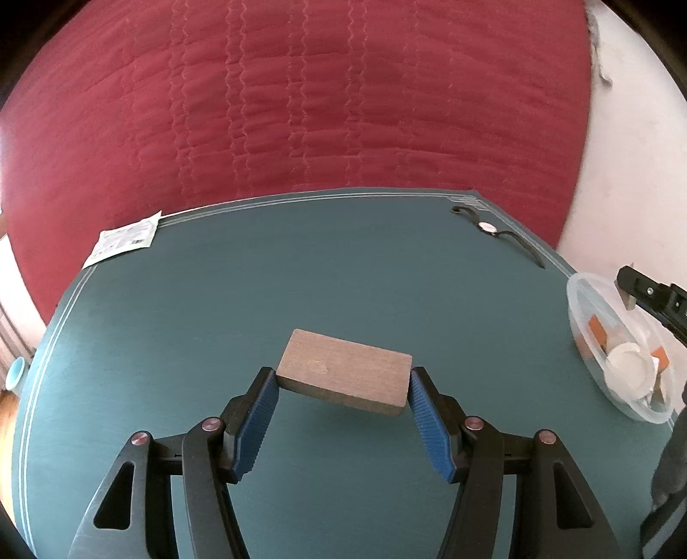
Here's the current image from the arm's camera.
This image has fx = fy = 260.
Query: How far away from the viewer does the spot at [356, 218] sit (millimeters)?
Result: 357
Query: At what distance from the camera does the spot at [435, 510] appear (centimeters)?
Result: 11.1
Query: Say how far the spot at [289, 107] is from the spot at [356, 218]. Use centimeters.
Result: 23.0
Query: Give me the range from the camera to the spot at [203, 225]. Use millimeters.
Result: 338
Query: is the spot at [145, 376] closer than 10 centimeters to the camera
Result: no
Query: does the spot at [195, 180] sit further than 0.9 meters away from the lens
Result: no
